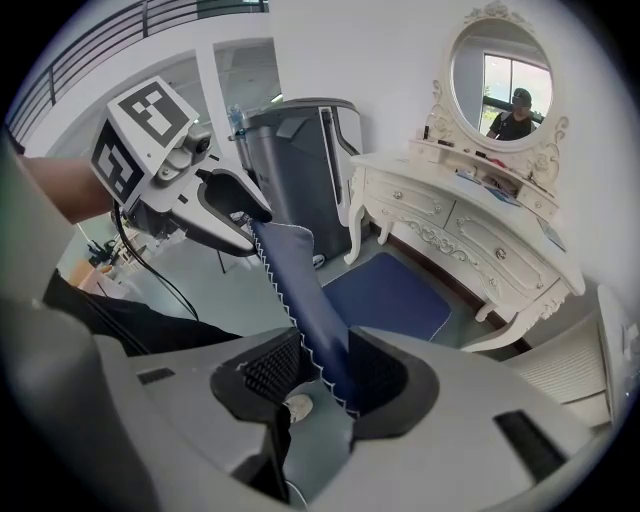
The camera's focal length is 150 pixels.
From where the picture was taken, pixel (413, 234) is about 1060 millimeters away.
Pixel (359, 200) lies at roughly 754 millimeters from the camera.
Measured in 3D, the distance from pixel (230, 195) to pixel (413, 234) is 1204 millimeters.
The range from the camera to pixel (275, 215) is 930 millimeters.
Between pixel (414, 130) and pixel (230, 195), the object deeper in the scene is pixel (414, 130).
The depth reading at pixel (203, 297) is 1068 millimeters.
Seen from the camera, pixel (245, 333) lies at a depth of 870 millimeters.
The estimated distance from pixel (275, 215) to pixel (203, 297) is 957 millimeters.
